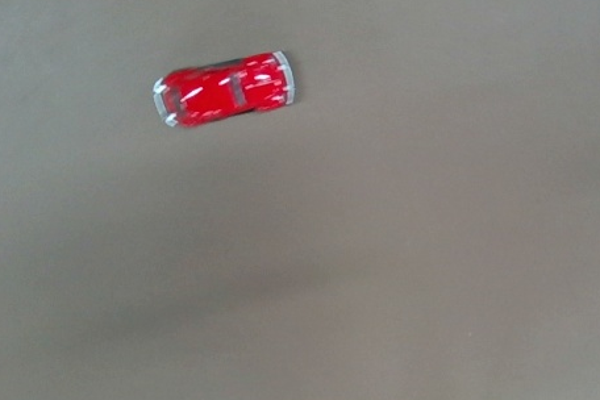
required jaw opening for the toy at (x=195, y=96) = 4 cm
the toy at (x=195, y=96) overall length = 13 cm
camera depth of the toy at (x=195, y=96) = 43 cm
